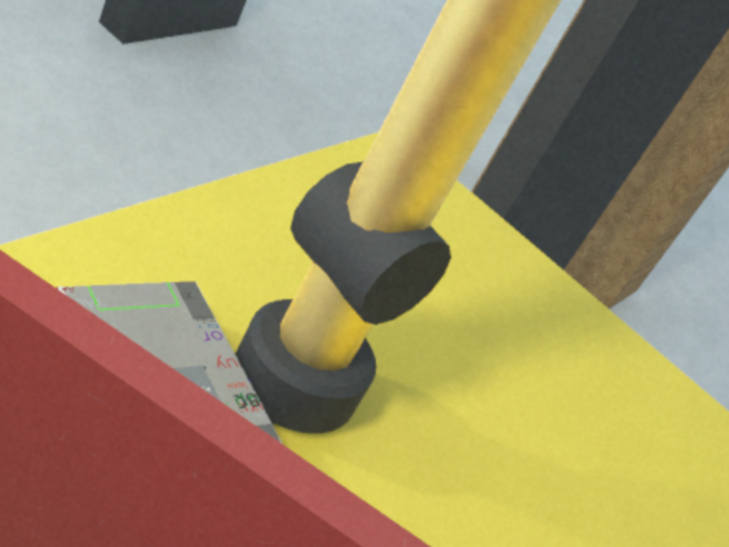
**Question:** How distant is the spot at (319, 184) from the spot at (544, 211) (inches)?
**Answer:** It comes to 43.1 inches.

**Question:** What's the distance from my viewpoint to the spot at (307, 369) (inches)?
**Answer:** The camera is 22.3 inches from the spot at (307, 369).

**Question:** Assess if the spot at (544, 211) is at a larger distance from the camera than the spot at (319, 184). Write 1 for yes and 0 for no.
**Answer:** 1

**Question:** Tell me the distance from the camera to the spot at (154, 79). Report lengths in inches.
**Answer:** About 81.4 inches from the camera.

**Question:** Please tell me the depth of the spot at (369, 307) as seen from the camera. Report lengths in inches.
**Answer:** The depth is 20.8 inches.

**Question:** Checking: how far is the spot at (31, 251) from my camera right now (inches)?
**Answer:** 23.7 inches from the camera.

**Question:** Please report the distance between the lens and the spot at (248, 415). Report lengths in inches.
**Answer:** 21.5 inches.

